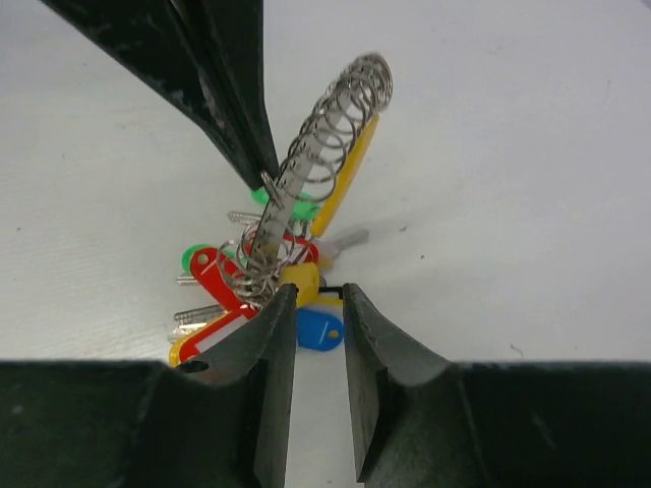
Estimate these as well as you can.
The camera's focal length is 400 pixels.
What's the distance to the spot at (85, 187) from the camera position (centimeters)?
Depth: 25.7 cm.
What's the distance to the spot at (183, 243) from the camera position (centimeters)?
Depth: 24.8 cm.
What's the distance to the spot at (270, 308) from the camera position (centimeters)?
Depth: 11.4 cm.
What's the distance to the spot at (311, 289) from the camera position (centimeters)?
Depth: 22.0 cm.
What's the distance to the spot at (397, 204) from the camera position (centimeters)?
Depth: 28.5 cm.
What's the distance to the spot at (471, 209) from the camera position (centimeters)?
Depth: 29.2 cm.
